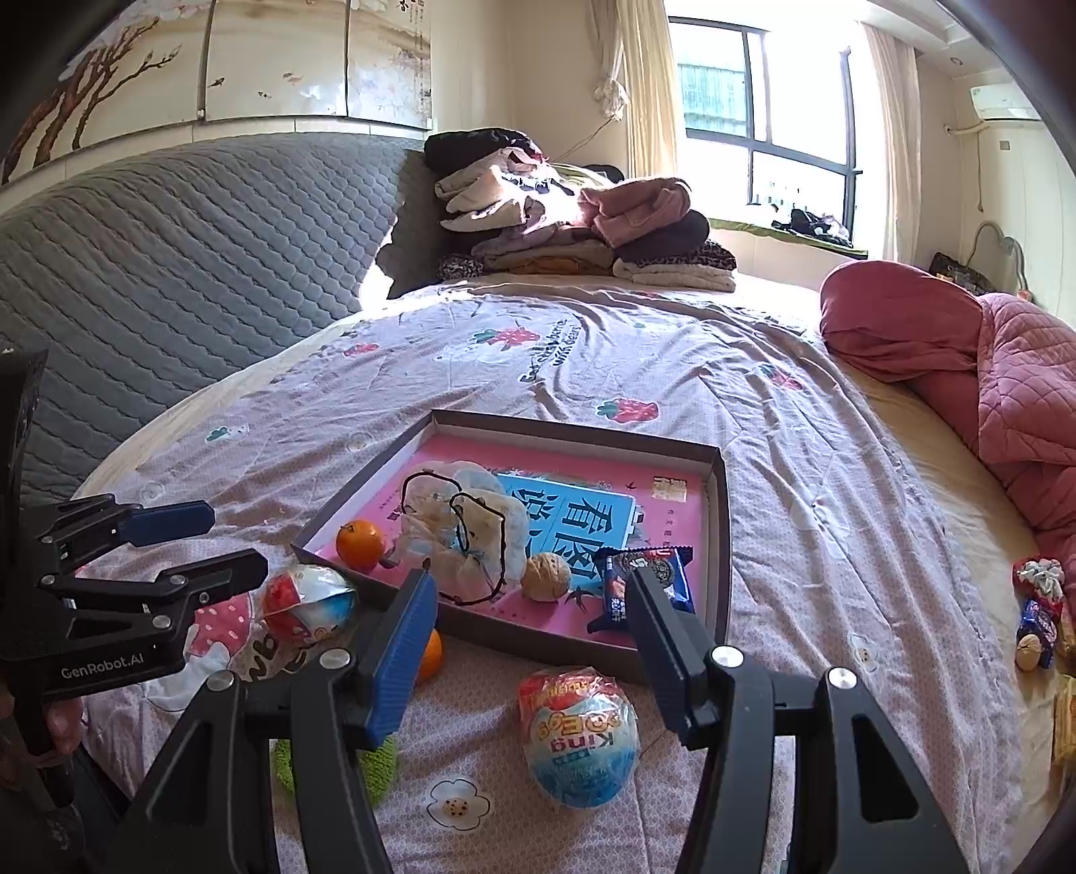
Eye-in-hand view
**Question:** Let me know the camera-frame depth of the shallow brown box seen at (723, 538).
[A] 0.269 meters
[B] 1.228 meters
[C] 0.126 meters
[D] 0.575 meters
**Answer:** [A] 0.269 meters

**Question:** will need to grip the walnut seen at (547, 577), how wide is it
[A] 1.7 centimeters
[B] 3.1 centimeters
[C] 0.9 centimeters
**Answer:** [B] 3.1 centimeters

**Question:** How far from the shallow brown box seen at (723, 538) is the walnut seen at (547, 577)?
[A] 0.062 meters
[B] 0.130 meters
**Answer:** [B] 0.130 meters

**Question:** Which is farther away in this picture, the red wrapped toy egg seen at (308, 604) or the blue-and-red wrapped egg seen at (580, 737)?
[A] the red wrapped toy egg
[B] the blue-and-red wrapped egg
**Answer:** [A] the red wrapped toy egg

